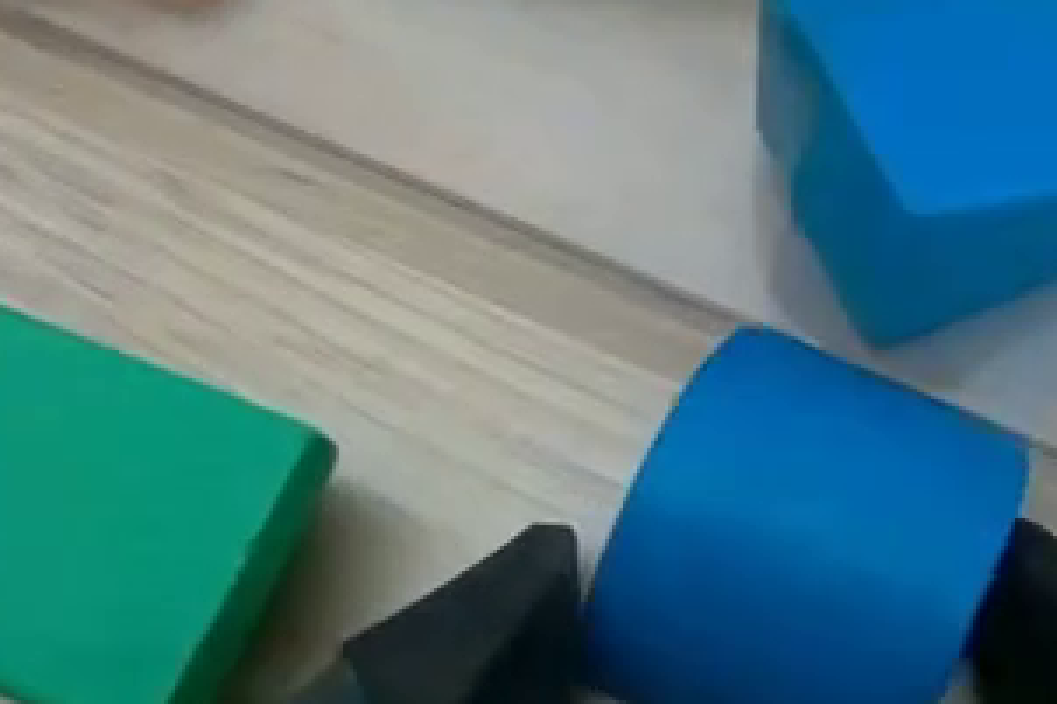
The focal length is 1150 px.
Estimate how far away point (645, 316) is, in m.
0.122
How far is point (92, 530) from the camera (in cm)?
9.5
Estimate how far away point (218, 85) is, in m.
0.136
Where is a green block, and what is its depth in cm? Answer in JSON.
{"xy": [61, 527], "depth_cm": 9.5}
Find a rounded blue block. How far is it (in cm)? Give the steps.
Position in the image: (824, 506)
Endpoints: (634, 482), (963, 646)
Apparent span = √((963 - 634)² + (646 - 482)²) = 368 px
Real span ≈ 3.0 cm
Distance = focal length × real span / apparent span = 1150 × 3.0 / 368 = 9.4 cm
